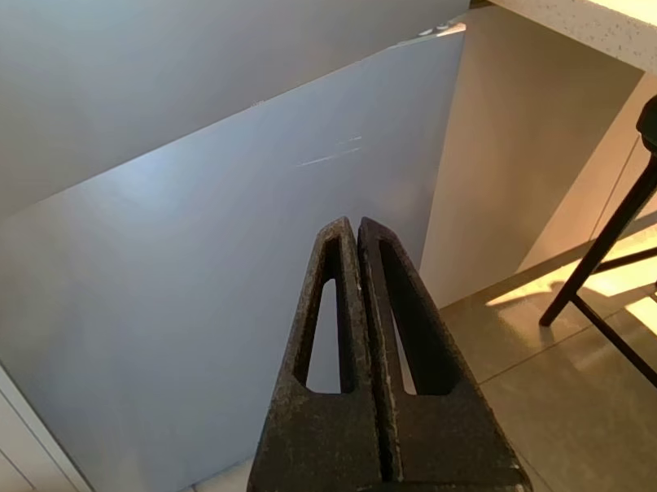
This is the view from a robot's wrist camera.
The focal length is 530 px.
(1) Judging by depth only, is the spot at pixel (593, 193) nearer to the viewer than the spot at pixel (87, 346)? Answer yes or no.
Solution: No.
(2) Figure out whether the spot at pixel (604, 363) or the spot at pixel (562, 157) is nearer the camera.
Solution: spot at pixel (562, 157)
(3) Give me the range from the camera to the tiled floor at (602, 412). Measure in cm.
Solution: 114
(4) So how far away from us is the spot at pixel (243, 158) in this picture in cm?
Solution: 58
